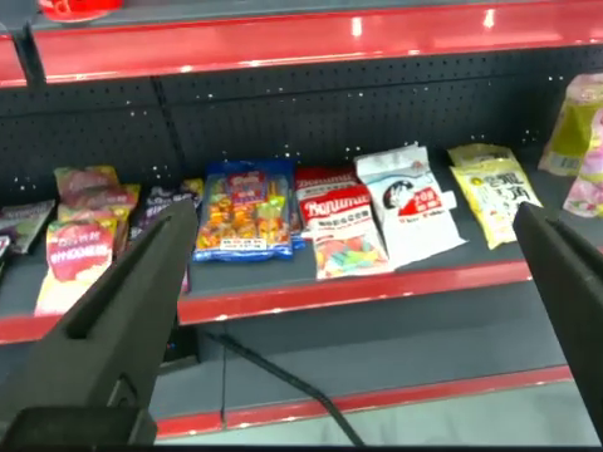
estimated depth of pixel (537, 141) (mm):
850
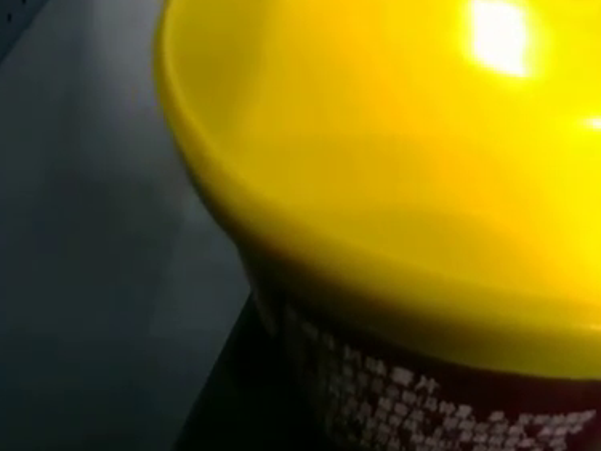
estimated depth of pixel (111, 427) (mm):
224
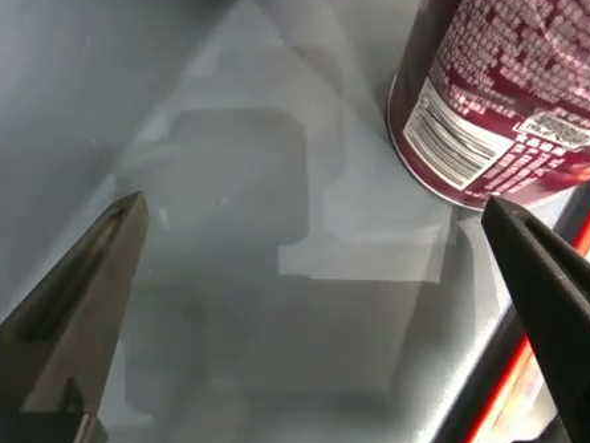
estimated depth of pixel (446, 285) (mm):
134
